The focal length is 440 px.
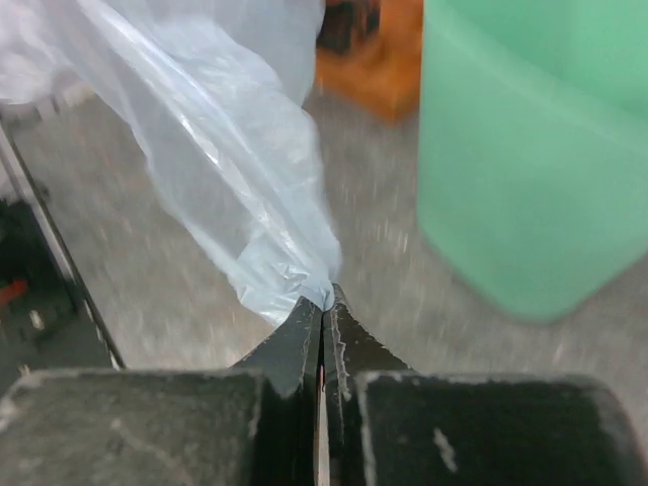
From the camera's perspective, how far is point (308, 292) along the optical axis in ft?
0.442

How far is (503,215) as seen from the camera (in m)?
0.303

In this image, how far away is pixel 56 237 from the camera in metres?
0.511

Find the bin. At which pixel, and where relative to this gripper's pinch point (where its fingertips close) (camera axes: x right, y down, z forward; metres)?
(589,142), offset (0.126, -0.065, 0.054)

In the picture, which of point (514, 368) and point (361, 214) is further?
point (361, 214)

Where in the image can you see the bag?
(226, 152)

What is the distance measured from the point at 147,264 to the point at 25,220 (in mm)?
171

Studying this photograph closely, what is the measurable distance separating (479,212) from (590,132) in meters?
0.130

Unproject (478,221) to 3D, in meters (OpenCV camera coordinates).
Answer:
(0.118, -0.017, 0.334)

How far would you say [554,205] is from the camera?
256 mm

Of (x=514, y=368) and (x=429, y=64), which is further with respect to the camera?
(x=514, y=368)

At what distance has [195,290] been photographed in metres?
0.461

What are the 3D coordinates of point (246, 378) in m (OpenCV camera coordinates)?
(-0.006, 0.011, 0.035)

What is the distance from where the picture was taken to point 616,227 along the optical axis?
24.3cm

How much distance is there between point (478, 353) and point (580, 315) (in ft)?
0.343

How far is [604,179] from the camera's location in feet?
0.707

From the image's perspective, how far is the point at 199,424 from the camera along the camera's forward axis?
31 mm

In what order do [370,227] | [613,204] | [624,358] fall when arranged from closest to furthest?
[613,204]
[624,358]
[370,227]

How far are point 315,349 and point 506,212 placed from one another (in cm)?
24.5
